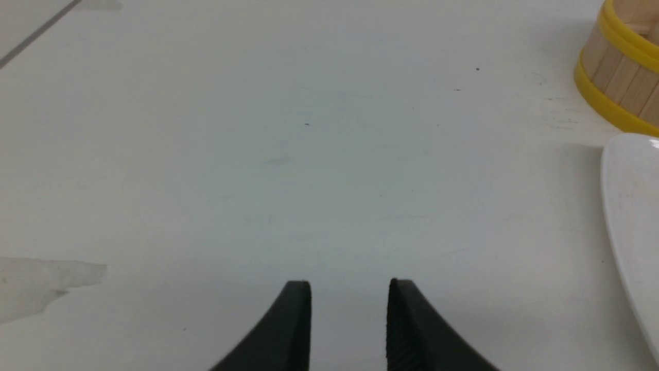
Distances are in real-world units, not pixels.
### Measure how far pixel (153, 254) and pixel (322, 257) are from each other.
9.6 cm or so.

### Tell me if pixel (156, 315) is nearer to the camera than 30 cm. Reply YES or NO.
YES

### Pixel (96, 316) is how far from the camera?
Roughly 23.5 cm from the viewpoint.

### i need the depth for pixel (153, 254)
Roughly 26.5 cm from the viewpoint.

### How far does pixel (620, 26) lie from the point of view of this shot?
36.9 cm, roughly.

### Give me the range from the camera to pixel (322, 257).
26.9 cm from the camera.

### how far is it pixel (446, 340) to pixel (156, 315)
Just about 19.1 cm.

